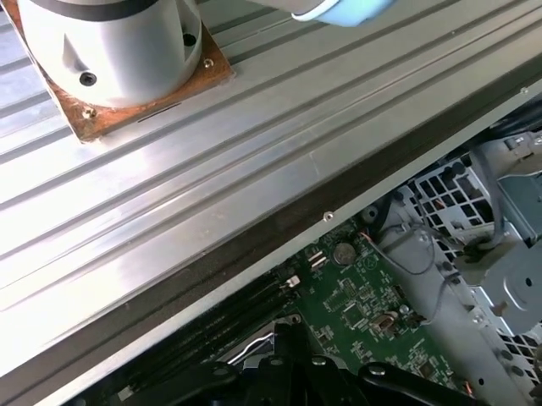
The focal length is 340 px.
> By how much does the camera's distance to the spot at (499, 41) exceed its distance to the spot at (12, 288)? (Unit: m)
By about 0.163m.
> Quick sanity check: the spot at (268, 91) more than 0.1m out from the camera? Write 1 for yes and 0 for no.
1
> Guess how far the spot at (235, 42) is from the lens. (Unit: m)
Maybe 0.354m.
